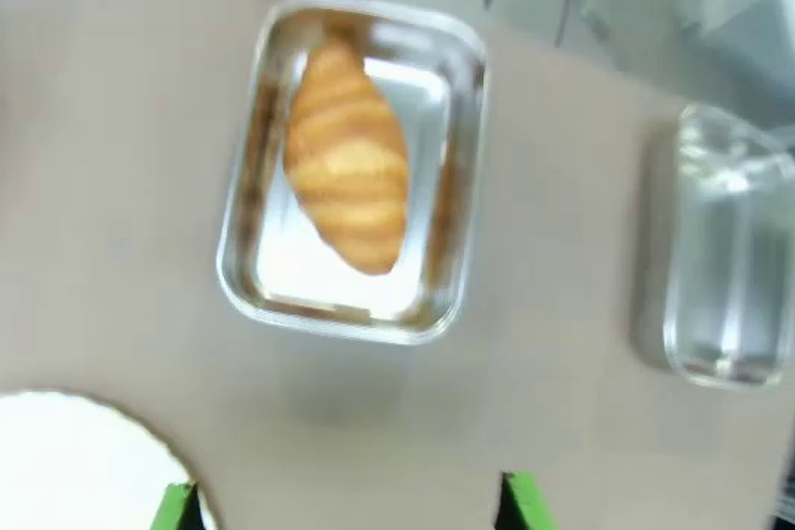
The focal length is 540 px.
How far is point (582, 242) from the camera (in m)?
0.322
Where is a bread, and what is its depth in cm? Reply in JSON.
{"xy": [349, 152], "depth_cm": 26.7}
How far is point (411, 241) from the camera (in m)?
0.316
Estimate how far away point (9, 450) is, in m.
0.304
